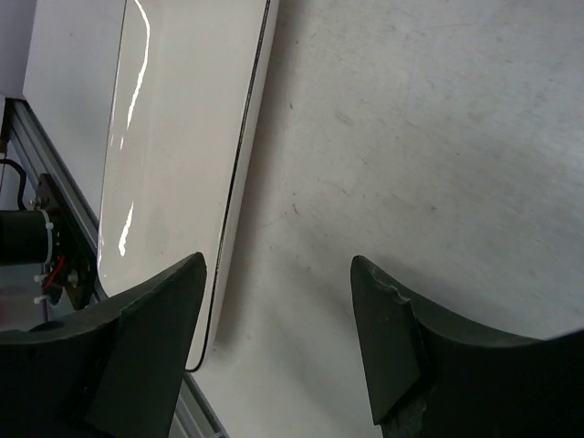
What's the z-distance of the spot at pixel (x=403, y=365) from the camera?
approximately 8 cm
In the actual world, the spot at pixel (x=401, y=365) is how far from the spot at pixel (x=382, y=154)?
approximately 10 cm
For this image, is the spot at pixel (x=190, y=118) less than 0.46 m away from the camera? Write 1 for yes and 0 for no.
1
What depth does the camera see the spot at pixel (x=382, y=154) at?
approximately 16 cm
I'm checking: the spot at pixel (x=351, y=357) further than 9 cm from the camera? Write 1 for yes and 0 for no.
1
